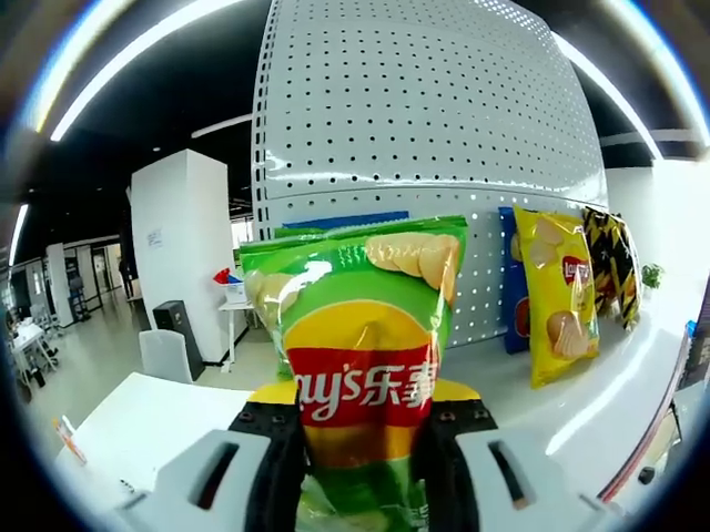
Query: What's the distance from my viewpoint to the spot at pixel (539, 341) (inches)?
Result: Approximately 7.3 in.
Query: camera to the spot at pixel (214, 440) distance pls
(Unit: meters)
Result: Approximately 0.048 m.
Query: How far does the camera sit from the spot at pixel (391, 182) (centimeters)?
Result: Approximately 25.7 cm.
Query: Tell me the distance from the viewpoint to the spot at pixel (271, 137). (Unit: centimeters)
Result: Approximately 23.4 cm.
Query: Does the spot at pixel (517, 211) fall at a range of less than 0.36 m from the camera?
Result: Yep.
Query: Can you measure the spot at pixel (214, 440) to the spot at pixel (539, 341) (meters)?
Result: Approximately 0.272 m.
